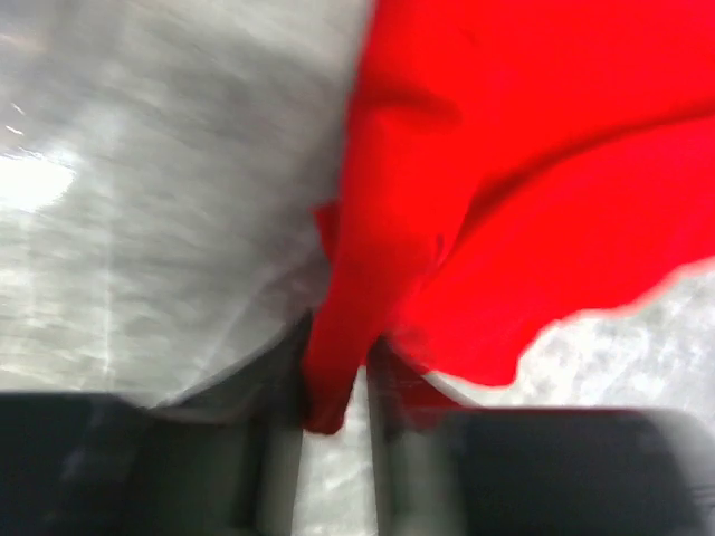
1. how far is the red cloth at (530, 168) off the gripper centerline, left or right?
A) 0.085 m to the left B) 0.085 m to the right
B) 0.085 m to the right
